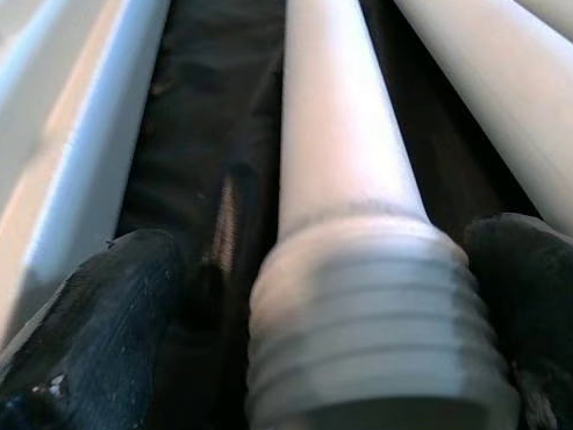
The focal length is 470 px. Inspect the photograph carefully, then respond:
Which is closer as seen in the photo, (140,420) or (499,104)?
(140,420)

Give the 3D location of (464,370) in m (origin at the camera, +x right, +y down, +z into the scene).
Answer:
(0.027, 0.024, 0.072)

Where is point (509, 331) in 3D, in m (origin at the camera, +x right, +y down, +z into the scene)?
(0.037, 0.020, 0.079)

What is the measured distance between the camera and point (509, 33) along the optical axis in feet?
0.437

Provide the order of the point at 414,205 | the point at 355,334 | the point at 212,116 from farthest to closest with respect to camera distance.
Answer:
the point at 212,116 → the point at 414,205 → the point at 355,334

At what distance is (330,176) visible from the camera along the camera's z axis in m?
0.104

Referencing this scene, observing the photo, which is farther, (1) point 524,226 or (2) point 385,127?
(2) point 385,127

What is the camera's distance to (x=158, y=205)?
0.146 metres

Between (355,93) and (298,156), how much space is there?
0.088 ft

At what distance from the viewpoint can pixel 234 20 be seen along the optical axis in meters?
0.237

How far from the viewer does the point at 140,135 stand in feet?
0.585

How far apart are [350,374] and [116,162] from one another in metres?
0.115

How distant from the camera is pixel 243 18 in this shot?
0.238 metres

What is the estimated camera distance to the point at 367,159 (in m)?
0.107

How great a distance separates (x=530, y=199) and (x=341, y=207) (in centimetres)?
5.4

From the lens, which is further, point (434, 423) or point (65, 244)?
point (65, 244)

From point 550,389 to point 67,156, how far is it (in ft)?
0.405

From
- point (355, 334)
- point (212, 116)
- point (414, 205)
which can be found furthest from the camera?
point (212, 116)

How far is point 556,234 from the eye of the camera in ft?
0.253

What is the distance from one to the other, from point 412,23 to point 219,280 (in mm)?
134

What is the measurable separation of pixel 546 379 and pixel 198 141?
0.433ft

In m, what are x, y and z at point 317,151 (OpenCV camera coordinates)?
(0.008, -0.015, 0.112)

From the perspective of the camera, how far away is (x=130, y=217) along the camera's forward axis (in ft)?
0.484
